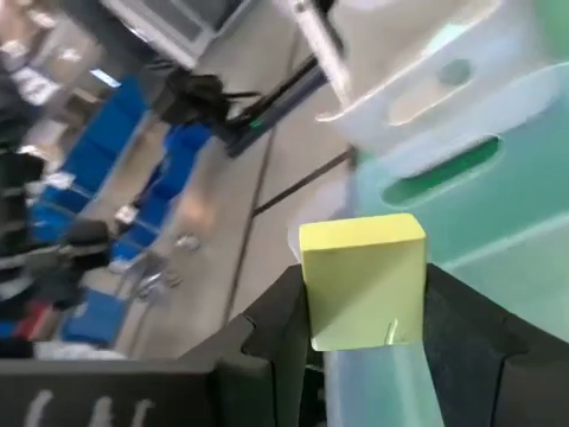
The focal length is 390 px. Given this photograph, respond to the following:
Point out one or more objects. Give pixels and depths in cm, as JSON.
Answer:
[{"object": "small yellow wooden block", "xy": [364, 281], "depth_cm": 9.2}]

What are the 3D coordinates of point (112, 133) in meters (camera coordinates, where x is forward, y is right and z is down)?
(2.966, -1.270, -0.594)

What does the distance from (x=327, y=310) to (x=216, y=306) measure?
2263 millimetres

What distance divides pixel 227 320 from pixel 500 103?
2018 millimetres

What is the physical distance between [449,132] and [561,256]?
3.86 inches

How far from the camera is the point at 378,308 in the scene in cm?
9.3

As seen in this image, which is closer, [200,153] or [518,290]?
[518,290]

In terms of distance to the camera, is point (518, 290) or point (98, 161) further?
point (98, 161)

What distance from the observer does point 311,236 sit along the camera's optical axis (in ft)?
0.315

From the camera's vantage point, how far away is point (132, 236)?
299.0cm

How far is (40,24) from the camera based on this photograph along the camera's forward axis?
2.905 metres

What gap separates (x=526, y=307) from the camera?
0.563ft

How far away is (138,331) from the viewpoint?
2.809 meters

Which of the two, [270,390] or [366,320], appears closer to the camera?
[270,390]

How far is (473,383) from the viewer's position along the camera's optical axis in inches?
2.58

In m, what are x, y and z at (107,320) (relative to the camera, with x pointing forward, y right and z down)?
(2.675, -1.180, 0.720)

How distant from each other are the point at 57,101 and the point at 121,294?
1.470m

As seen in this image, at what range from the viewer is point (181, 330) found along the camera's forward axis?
96.37 inches
